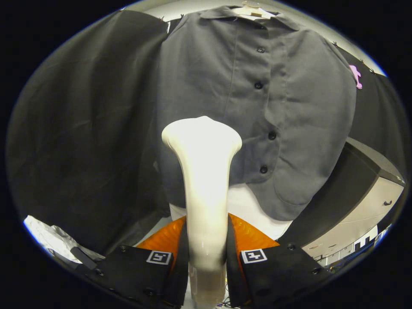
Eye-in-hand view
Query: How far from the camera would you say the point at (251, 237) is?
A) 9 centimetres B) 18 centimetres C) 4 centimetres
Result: A)
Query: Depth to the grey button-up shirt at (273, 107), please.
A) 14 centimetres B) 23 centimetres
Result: B)
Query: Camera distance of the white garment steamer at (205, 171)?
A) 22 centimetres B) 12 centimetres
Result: B)
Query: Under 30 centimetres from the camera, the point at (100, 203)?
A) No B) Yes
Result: A)
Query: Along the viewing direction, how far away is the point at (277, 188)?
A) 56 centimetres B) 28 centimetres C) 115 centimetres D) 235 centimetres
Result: B)
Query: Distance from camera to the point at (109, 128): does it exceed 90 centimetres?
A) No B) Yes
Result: A)
